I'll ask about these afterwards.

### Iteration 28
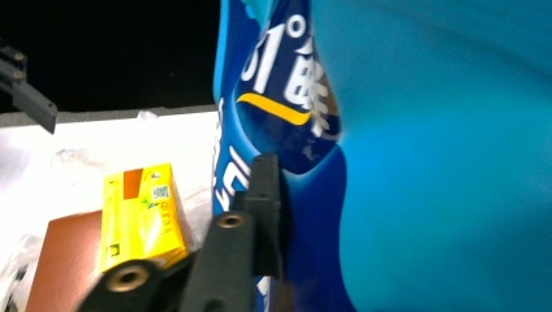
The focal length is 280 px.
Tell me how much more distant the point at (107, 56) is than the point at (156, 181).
It's 32.8 in farther away.
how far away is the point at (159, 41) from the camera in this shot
Roughly 40.1 in from the viewpoint.

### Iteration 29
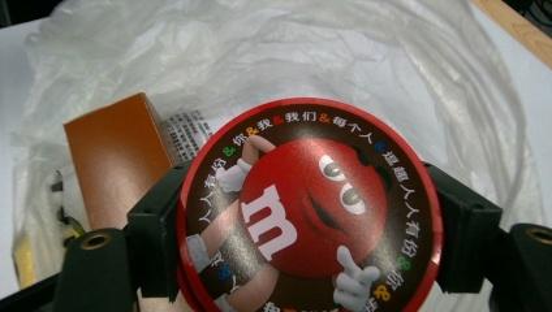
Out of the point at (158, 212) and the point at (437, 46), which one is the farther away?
My answer is the point at (437, 46).
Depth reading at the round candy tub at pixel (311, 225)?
Roughly 2.9 in.
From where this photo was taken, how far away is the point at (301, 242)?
2.8 in or so.
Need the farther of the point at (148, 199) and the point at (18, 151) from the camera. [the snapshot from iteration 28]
The point at (18, 151) is the farther one.
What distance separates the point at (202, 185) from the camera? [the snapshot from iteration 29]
Roughly 3.1 in.
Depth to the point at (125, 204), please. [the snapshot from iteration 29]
That's 5.6 in.
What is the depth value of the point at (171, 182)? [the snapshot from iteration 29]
Estimated at 3.2 in.
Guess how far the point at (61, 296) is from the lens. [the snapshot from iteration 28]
Roughly 6.8 in from the viewpoint.
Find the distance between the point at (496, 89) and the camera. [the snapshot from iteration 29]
Its depth is about 9.5 in.
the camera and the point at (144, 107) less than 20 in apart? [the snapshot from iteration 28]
No.
